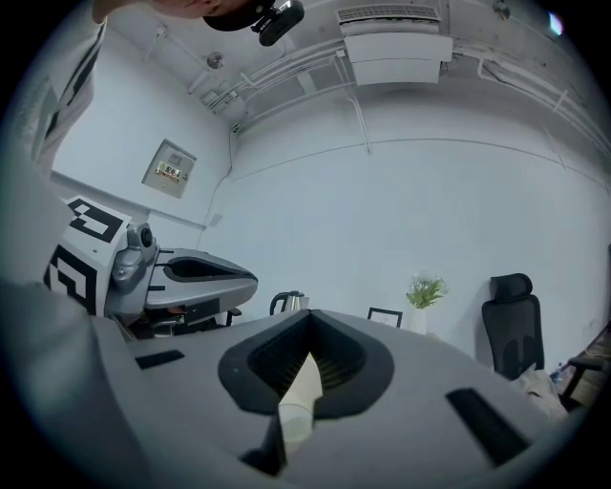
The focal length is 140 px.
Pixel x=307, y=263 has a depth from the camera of one hundred four centimetres.
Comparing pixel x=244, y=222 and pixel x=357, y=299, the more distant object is pixel x=244, y=222.
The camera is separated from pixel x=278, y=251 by one hundred fifteen centimetres.
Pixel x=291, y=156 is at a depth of one hundred thirty-two centimetres.
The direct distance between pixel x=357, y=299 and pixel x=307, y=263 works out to forty-two centimetres.
